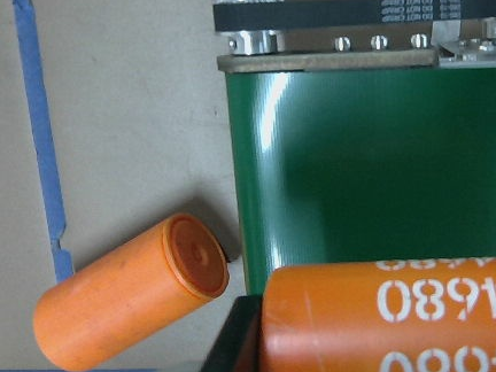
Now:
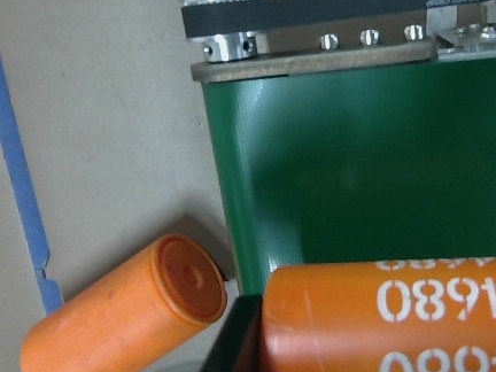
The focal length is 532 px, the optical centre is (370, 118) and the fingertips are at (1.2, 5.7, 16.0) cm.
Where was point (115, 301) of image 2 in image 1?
[126, 270]
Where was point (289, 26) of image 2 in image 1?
[308, 28]
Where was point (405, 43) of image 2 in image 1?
[411, 49]
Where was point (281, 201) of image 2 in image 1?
[290, 188]
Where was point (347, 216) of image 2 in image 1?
[350, 206]
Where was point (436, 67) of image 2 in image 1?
[438, 72]
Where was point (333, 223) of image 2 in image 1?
[336, 212]
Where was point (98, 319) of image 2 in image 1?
[108, 286]
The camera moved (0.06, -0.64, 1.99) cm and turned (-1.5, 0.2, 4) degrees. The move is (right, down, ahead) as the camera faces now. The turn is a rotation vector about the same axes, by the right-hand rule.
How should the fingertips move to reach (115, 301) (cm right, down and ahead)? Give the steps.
Match in image 1: (126, 270)
Lens distortion: small
Without the rotation = (126, 270) rotated by (1.5, -0.2, -4) degrees = (136, 272)
Shift in y = 272 - 301 = -29 px
Pixels from centre = 272 - 118 = 154 px
Depth = (focal length * move down - pixels from centre * move ahead) / shift = (532 * (-0.64) - 154 * 1.99) / (-29) = (-340.48 - 306.46) / (-29) = -646.94 / (-29) = 22.3 cm
Right of the camera = (x - centre x) * depth / focal length = (115 - 370) * 22.3 / 532 = -10.7 cm
Down from the camera = (y - centre y) * depth / focal length = (301 - 118) * 22.3 / 532 = 7.7 cm
From the fingertips = (right, down, depth) - fingertips = (-10.7, 7.7, 22.3) - (1.2, 5.7, 16.0) = (-11.9, 2.0, 6.3) cm
Would the fingertips close on that exact spot? no
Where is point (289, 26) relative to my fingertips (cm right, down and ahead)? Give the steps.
Match in image 1: (308, 28)
Lens distortion: small
Without the rotation = (308, 28) rotated by (1.5, -0.2, -4) degrees = (299, 18)
Shift in x = 299 - 289 = 10 px
Pixels from centre = 299 - 370 = -71 px
Depth = (focal length * move right - pixels from centre * move ahead) / shift = (532 * 0.06 - (-71) * 1.99) / 10 = (31.92 - (-141.29)) / 10 = 173.21 / 10 = 17.3 cm
Right of the camera = (x - centre x) * depth / focal length = (289 - 370) * 17.3 / 532 = -2.6 cm
Down from the camera = (y - centre y) * depth / focal length = (26 - 118) * 17.3 / 532 = -3.0 cm
From the fingertips = (right, down, depth) - fingertips = (-2.6, -3.0, 17.3) - (1.2, 5.7, 16.0) = (-3.8, -8.7, 1.3) cm
Would the fingertips close on that exact spot? no
